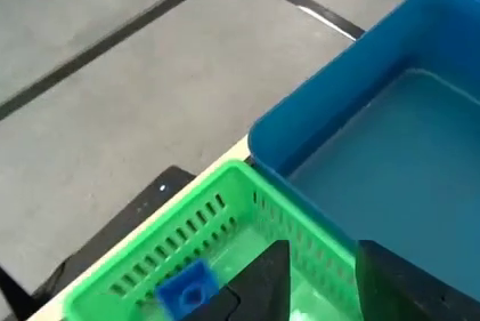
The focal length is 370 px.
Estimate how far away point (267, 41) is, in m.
1.582
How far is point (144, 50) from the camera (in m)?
1.600
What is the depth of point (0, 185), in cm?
132.3
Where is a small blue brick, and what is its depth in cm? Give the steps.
Position in the image: (189, 288)
Edge pixels: (163, 306), (212, 273)
Size in the image = sqrt((212 - 163)**2 + (306 - 273)**2) = 59 px
Physical size ~ 3.1 cm
Depth = focal length * physical size / size in the image = 370 * 3.1 / 59 = 19.4 cm
